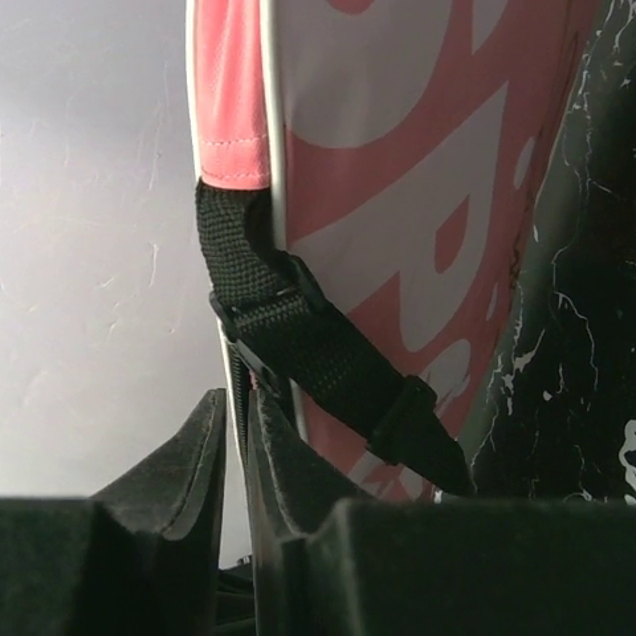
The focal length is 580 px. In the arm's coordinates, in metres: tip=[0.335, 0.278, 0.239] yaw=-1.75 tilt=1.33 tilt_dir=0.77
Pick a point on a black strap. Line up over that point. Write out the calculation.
Black strap: pixel (318, 351)
Spot straight below the gripper: (391, 382)
Error right in the image ≈ 0.011 m, ignoring height (the point only appears left of the landing spot because of the viewpoint)
Error up in the image ≈ 0.015 m
Image right, in the arm's axes = (cos(yaw), sin(yaw)) = (cos(-1.75), sin(-1.75)) = (-0.178, -0.984)
Image up, in the arm's axes = (-sin(yaw), cos(yaw)) = (0.984, -0.178)
Move = error right · image right + error up · image up = 0.011 · (-0.178, -0.984) + 0.015 · (0.984, -0.178) = (0.013, -0.013) m
Target = tip + move = (0.335, 0.278) + (0.013, -0.013) = (0.348, 0.265) m
Length of the move = √(0.013² + (-0.013)²) = 0.018 m
Lined up already (within 0.02 m)? 0.018 < 0.02, so yes
